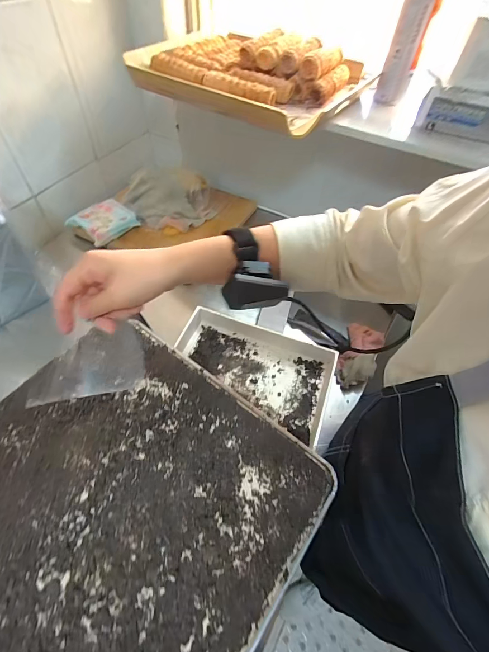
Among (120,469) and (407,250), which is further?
(120,469)

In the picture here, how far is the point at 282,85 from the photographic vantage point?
0.59 m

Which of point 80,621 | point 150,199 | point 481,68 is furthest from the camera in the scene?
point 150,199

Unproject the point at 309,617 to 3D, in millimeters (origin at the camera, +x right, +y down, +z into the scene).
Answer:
(197, 884, 964)

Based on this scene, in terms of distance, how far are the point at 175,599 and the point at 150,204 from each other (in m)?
0.77

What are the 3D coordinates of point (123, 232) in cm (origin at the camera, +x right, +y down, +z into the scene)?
(-29.1, -22.2, 75.7)

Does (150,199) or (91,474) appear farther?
(150,199)

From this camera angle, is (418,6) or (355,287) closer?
(355,287)

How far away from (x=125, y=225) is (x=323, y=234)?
57.2 cm

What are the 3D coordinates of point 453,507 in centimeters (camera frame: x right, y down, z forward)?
(15.2, 13.2, 23.5)

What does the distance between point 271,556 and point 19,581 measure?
0.22 metres

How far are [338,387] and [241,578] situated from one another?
372mm

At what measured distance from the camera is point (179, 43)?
0.69 meters

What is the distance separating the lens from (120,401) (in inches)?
14.54

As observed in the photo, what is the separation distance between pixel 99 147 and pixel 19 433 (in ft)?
2.44

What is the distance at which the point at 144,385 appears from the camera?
38.5 centimetres

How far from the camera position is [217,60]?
0.64m

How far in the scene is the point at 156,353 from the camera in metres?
0.41

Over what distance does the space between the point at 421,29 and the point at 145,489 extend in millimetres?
809

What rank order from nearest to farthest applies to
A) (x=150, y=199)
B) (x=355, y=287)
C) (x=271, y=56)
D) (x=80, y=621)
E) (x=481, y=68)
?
(x=80, y=621) → (x=355, y=287) → (x=481, y=68) → (x=271, y=56) → (x=150, y=199)

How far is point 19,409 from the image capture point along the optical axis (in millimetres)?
355

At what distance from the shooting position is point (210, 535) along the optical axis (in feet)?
0.99

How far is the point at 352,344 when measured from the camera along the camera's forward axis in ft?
2.06
